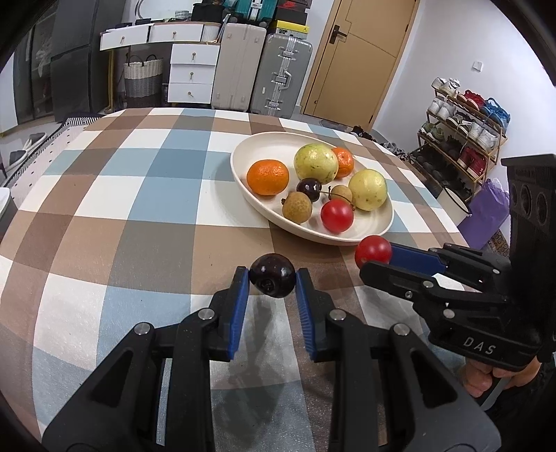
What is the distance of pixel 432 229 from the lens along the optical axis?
1.025ft

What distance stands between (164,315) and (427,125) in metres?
2.200

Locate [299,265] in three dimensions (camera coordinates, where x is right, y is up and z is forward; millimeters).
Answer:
(26, -45, 199)

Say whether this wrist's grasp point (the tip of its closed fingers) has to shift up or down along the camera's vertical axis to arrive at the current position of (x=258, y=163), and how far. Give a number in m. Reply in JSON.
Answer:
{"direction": "up", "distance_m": 0.096}

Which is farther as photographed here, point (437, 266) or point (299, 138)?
point (299, 138)

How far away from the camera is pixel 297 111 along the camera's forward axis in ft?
7.509

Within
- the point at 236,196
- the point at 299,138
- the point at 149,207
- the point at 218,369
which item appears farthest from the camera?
the point at 299,138

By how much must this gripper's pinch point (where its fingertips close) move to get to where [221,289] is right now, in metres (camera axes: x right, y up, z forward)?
(-0.040, -0.023, 0.033)

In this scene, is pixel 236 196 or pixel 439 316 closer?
pixel 439 316

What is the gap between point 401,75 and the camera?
1.854 m

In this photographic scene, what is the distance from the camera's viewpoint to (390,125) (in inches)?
86.50

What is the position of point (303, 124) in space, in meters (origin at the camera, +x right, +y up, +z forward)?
(0.077, 0.231, 0.490)

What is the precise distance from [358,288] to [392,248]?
2.32 inches

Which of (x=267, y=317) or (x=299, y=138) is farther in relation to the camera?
(x=299, y=138)

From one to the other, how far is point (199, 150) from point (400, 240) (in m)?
0.325

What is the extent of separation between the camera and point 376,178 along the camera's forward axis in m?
0.253

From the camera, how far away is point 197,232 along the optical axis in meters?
0.197

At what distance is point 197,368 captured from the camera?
0.162 ft

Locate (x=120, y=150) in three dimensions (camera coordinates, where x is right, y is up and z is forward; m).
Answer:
(-0.234, 0.105, 0.258)

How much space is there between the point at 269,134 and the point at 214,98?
5.232ft

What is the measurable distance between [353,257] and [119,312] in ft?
0.761

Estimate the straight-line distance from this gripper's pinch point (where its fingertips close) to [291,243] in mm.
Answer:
88

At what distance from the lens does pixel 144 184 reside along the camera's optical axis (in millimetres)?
223

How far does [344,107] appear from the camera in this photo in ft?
7.435

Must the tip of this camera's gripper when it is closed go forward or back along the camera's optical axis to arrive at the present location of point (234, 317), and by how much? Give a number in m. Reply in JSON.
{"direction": "back", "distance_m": 0.053}

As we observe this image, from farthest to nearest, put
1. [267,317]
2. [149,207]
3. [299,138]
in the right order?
[299,138]
[149,207]
[267,317]

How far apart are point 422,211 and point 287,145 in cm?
29.5
